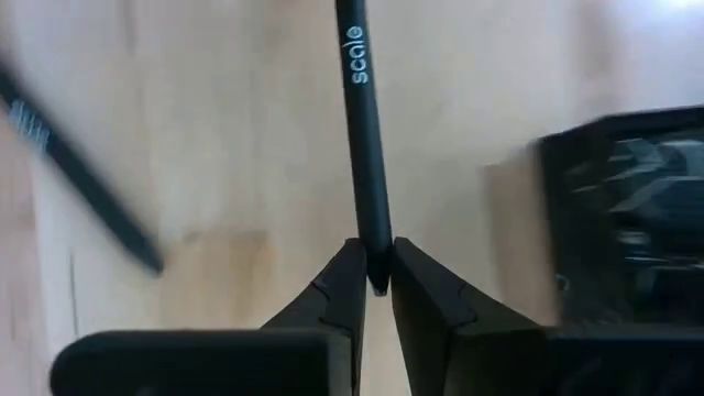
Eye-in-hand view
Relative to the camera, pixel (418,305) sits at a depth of 7.7 centimetres.
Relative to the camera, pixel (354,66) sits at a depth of 10.1 centimetres.
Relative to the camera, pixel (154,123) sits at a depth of 14.1 centimetres.
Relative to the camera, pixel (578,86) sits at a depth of 14.5 centimetres.
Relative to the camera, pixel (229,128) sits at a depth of 14.2 centimetres.
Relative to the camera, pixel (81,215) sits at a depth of 13.9 centimetres.
